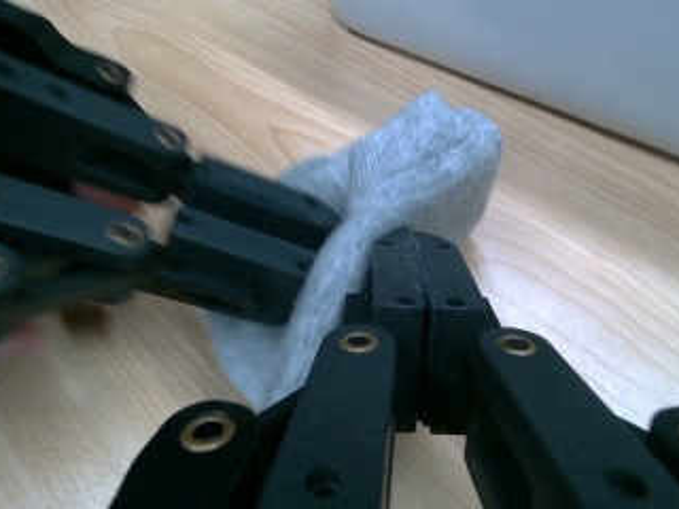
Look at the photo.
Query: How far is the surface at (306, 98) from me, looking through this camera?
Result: about 19.4 centimeters
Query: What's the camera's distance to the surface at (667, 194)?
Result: about 14.1 centimeters
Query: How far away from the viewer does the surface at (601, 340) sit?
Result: about 12.0 centimeters
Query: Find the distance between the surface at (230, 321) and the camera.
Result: about 11.3 centimeters
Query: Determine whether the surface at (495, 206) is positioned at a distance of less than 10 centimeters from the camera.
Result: no
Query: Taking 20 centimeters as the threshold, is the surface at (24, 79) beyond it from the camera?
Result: no
